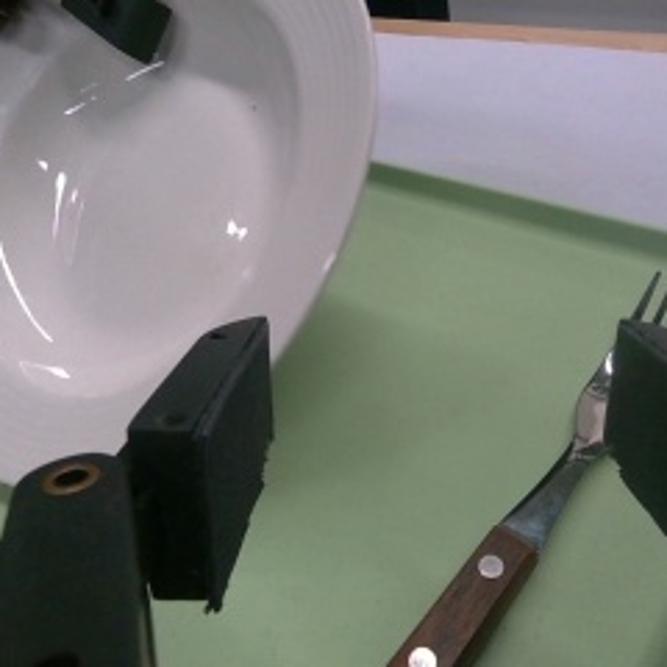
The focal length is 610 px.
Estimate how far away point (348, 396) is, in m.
0.210
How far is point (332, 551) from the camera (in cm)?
16.7
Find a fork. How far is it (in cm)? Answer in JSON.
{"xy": [523, 532], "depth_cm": 15.4}
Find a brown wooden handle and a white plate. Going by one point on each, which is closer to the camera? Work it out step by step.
Brown wooden handle: pixel (454, 632), depth ≈ 13.5 cm
White plate: pixel (137, 193), depth ≈ 21.8 cm
Depths: 13.5 < 21.8
Closer: brown wooden handle
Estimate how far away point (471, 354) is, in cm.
21.5
